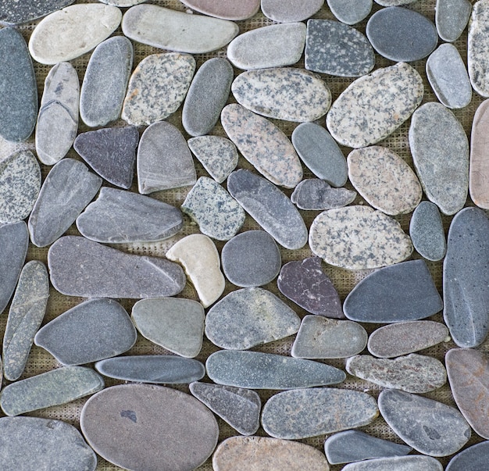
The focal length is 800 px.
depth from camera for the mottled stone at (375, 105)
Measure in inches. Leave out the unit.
18.4
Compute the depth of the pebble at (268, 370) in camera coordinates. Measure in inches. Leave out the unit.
18.5
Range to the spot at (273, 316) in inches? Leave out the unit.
18.6
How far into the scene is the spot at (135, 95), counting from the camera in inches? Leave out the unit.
18.4
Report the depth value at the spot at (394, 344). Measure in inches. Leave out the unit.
18.5
